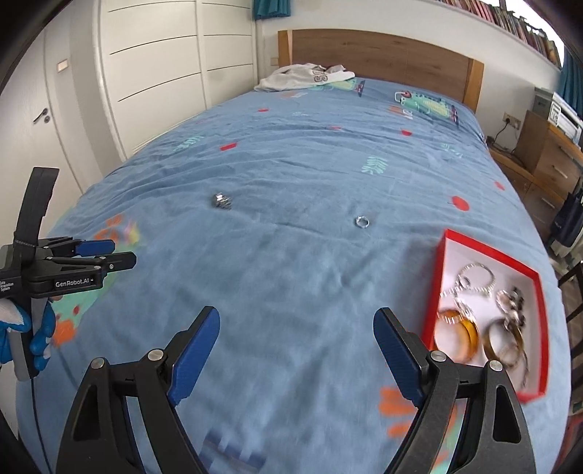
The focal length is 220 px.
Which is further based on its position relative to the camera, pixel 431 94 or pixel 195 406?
pixel 431 94

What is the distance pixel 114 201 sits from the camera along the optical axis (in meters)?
0.412

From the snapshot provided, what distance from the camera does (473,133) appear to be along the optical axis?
2.609 feet

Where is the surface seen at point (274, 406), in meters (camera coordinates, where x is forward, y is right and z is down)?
(0.169, -0.021, 0.145)

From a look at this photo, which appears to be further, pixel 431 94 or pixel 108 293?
pixel 431 94

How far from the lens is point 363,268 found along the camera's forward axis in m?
0.262

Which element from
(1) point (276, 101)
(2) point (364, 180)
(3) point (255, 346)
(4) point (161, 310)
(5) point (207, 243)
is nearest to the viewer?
(3) point (255, 346)

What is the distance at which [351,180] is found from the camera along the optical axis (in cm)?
39.5

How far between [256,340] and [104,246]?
224 millimetres

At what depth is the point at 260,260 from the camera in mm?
278

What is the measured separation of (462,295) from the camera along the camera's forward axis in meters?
0.235

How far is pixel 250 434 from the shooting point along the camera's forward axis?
151 millimetres

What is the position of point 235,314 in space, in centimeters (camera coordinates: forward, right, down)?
(23.2, -6.7, 7.2)

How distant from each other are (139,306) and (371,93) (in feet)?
4.442

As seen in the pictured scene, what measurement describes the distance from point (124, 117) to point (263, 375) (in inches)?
52.23

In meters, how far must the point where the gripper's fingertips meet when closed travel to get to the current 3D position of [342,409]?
0.122

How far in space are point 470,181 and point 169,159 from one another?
797 millimetres

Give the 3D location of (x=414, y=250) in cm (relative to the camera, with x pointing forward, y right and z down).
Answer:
(28.3, 16.5, 0.3)

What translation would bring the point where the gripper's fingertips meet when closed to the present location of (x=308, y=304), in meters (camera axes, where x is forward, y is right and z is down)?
(0.105, 0.011, 0.023)

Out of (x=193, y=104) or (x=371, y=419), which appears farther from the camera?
(x=193, y=104)

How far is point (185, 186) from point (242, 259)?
0.765 ft

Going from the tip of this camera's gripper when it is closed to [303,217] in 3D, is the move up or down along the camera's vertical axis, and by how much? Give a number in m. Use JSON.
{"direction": "up", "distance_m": 0.083}

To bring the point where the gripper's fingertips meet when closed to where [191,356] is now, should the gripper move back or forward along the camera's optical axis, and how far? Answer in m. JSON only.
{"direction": "back", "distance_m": 0.055}

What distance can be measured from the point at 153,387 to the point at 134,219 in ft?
1.356

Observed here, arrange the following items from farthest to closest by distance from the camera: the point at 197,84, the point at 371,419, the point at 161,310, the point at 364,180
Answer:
the point at 197,84, the point at 364,180, the point at 161,310, the point at 371,419

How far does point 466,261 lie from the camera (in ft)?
0.886

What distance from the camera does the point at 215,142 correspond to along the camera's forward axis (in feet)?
1.757
